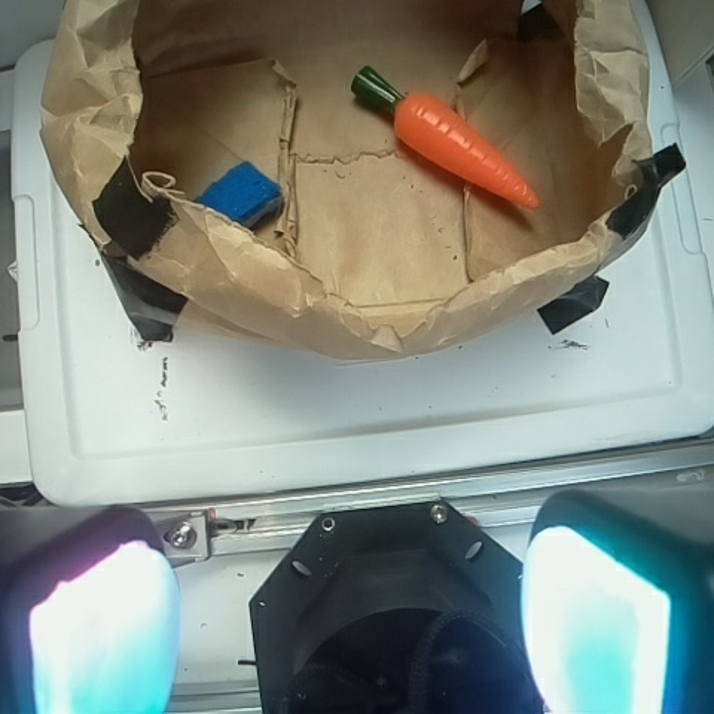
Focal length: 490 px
Give me a length estimate for the carrot seen at [463, 145]. Tell me briefly.
Answer: Approximately 12.9 centimeters.
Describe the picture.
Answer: An open brown paper bag, held with black tape on a white plastic surface, contains a toy carrot and a small blue block, with the gripper's two fingers in the foreground.
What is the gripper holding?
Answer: Nothing
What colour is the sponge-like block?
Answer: Blue
Measured side to side, is the carrot seen at [463, 145] larger than 6 centimeters? Yes or no?
Answer: no
